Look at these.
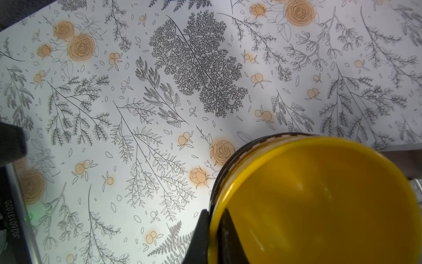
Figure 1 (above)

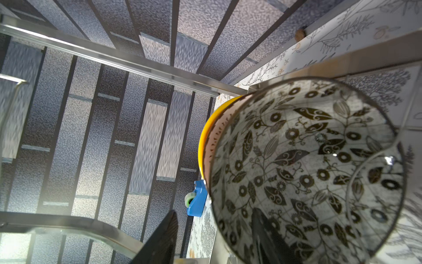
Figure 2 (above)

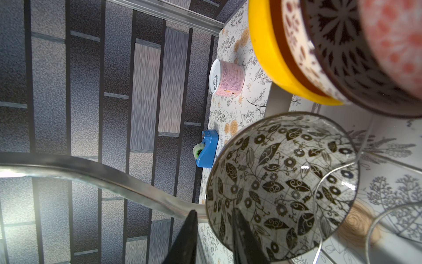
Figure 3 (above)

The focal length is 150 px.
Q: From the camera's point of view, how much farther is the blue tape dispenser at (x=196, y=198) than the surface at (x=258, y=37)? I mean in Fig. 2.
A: Compared with the surface at (x=258, y=37), the blue tape dispenser at (x=196, y=198) is farther from the lens by 20.3 cm.
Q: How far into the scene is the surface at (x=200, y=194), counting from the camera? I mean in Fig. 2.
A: The photo places the surface at (x=200, y=194) at a depth of 50.4 cm.
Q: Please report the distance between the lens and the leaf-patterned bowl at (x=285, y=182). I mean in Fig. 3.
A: The scene depth at the leaf-patterned bowl at (x=285, y=182) is 15.4 cm.
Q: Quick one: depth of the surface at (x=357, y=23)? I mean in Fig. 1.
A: Looking through the camera, the surface at (x=357, y=23) is about 19.2 cm away.
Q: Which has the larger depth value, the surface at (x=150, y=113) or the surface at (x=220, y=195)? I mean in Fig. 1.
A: Of the surface at (x=150, y=113) and the surface at (x=220, y=195), the one sitting further away is the surface at (x=150, y=113).
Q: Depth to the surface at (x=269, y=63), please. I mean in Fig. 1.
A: The estimated depth of the surface at (x=269, y=63) from the camera is 19.1 cm.
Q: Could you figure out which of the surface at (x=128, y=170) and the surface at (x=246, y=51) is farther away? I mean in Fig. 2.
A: Comparing the surface at (x=246, y=51) and the surface at (x=128, y=170), the more distant object is the surface at (x=128, y=170).
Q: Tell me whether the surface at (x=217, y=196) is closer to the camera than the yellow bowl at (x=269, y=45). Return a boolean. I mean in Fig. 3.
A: false
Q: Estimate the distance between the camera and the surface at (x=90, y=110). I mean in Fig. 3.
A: Seen from the camera, the surface at (x=90, y=110) lies at a depth of 48.2 cm.
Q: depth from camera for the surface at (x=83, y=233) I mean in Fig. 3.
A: The surface at (x=83, y=233) sits 54.4 cm from the camera.
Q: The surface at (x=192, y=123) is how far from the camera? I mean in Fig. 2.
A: The camera sees the surface at (x=192, y=123) at a depth of 66.7 cm.
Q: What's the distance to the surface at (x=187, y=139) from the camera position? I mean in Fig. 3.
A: The scene depth at the surface at (x=187, y=139) is 61.2 cm.
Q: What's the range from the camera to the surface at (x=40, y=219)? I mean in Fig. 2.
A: Seen from the camera, the surface at (x=40, y=219) lies at a depth of 17.6 cm.
